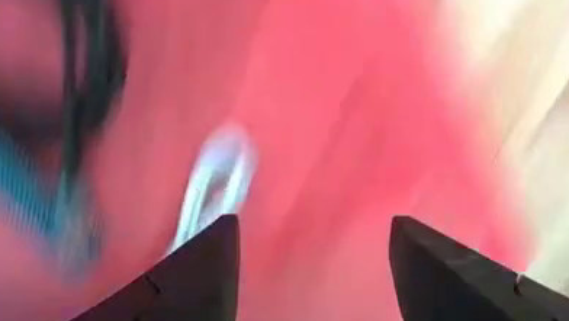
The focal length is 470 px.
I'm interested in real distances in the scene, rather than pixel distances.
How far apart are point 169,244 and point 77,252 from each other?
4.1 centimetres

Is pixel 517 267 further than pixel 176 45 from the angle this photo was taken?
Yes

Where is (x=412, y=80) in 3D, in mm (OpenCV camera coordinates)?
(56, -35, 205)

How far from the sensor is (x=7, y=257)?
8.02 inches

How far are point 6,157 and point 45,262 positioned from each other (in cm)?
5.4

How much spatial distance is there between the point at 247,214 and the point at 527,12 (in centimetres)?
15.2

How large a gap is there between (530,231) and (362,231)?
0.101 meters

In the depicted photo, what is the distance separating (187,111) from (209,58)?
0.024 metres

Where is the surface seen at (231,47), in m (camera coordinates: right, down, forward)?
(-0.021, -0.045, 0.186)

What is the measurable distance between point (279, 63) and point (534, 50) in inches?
4.46

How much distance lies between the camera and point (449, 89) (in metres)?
0.210

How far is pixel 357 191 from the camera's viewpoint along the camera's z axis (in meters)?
0.228

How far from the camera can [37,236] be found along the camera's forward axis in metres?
0.203

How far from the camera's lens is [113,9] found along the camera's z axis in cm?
17.0

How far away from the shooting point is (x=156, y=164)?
20.6 cm

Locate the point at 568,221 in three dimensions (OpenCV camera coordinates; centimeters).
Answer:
(15.9, 3.4, 26.6)

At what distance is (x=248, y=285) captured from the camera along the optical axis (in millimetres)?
242

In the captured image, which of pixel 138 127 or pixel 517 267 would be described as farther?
pixel 517 267

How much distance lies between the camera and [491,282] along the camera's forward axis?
0.073 m

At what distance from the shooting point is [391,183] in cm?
23.0
